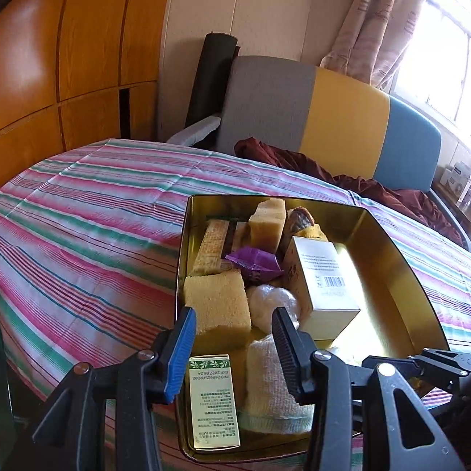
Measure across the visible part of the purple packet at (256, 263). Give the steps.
Physical size ≈ 3.8 cm
Edges: (241, 271), (274, 255)
Size in pixels = √((274 − 241)² + (271 − 255)²) = 37 px
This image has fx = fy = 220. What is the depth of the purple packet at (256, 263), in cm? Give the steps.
Depth = focal length × physical size ÷ size in pixels = 220 × 3.8 ÷ 37 = 22.6 cm
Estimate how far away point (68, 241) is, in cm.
25.9
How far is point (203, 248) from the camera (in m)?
0.252
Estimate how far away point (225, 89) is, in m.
0.872
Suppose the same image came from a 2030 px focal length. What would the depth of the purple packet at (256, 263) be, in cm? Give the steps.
Depth = focal length × physical size ÷ size in pixels = 2030 × 3.8 ÷ 37 = 208.5 cm
